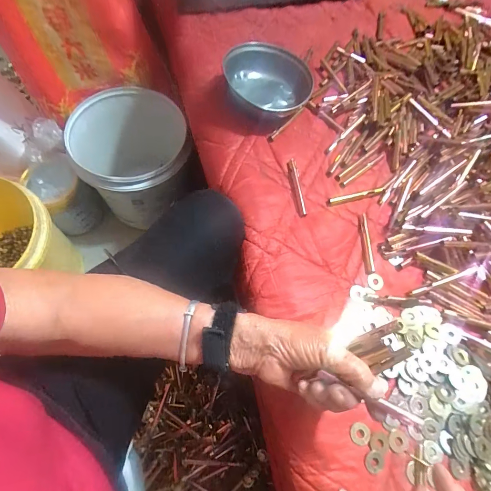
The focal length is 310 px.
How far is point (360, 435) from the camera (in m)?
0.330
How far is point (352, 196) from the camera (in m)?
0.452
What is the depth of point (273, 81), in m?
0.458
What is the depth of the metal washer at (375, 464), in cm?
32.0
